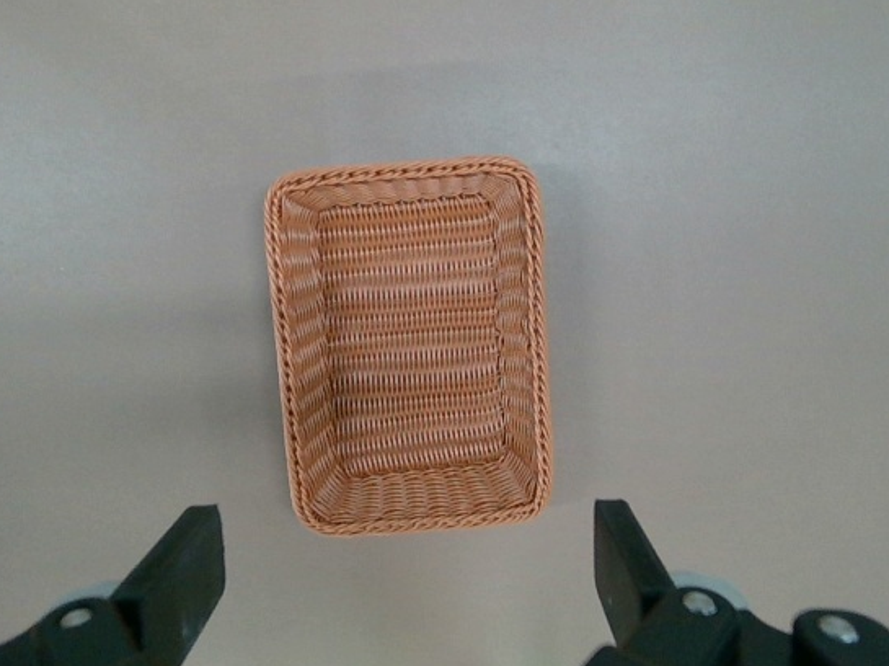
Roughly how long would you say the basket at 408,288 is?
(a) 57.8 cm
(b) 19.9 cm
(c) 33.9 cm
c
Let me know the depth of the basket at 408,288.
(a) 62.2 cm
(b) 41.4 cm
a
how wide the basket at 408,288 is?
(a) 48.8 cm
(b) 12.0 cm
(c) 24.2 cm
c
